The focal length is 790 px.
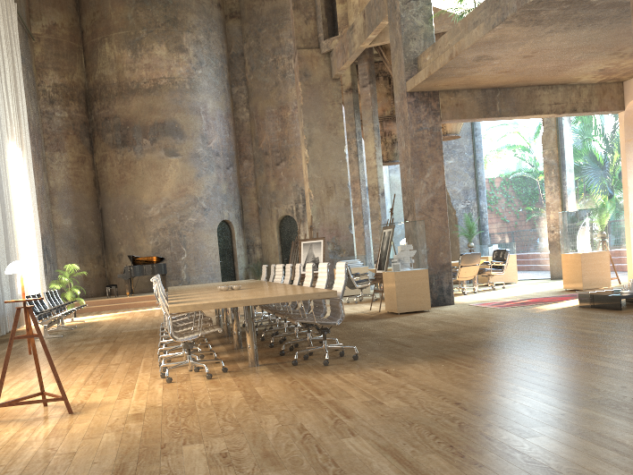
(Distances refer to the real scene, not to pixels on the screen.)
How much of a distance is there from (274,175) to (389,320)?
16594mm

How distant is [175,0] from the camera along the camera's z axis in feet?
88.7

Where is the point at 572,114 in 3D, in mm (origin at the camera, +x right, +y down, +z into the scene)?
(4779, -2283, 14883)

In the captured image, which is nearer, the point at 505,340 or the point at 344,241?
the point at 505,340

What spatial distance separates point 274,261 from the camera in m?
28.4

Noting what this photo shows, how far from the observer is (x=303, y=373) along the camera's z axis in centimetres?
744

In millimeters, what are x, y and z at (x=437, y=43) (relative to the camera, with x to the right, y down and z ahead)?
(1993, -3165, 13248)

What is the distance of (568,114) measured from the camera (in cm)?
1484

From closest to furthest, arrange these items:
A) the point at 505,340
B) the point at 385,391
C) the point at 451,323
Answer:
1. the point at 385,391
2. the point at 505,340
3. the point at 451,323

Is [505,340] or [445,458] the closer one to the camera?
[445,458]

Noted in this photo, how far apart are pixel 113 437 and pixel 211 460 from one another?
3.80 ft

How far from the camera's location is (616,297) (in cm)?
1076

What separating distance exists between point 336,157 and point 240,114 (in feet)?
29.6

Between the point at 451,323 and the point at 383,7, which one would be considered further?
the point at 383,7

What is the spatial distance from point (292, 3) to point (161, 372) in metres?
15.2

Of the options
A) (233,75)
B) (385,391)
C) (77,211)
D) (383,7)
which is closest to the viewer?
(385,391)

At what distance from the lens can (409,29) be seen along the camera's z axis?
1430 centimetres

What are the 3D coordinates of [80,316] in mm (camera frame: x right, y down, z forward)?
(-6557, 2191, 21756)

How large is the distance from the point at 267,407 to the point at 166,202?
70.2 ft

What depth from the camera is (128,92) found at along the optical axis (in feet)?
87.7

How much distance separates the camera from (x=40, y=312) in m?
14.6

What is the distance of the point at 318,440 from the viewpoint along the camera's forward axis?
4661 millimetres

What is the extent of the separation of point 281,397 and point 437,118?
9122 millimetres
